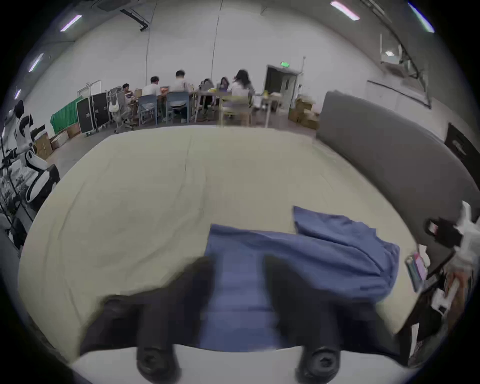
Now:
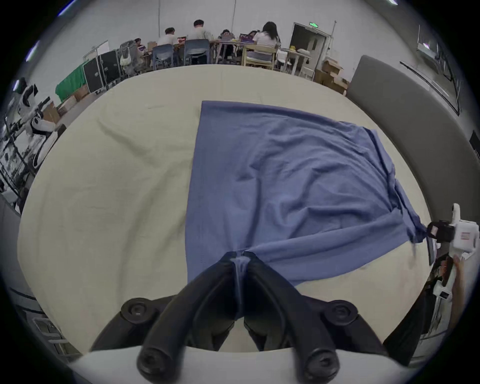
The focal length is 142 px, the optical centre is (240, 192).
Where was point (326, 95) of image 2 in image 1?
[293, 148]
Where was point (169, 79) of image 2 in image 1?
[144, 150]
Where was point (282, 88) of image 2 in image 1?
[245, 155]
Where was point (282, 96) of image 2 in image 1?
[243, 168]
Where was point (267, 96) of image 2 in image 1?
[227, 172]
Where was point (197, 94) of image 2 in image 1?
[163, 178]
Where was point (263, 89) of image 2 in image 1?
[226, 162]
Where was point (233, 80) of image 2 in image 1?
[200, 152]
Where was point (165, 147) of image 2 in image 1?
[136, 246]
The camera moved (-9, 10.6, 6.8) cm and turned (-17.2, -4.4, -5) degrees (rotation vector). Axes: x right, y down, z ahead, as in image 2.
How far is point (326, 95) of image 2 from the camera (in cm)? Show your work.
Match in image 1: (293, 148)
Lens distortion: too large to triangulate
Estimated depth ≈ 62.7 cm
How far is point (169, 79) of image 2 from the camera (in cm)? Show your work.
Match in image 1: (144, 150)
Lens distortion: too large to triangulate
Estimated depth ≈ 50.2 cm
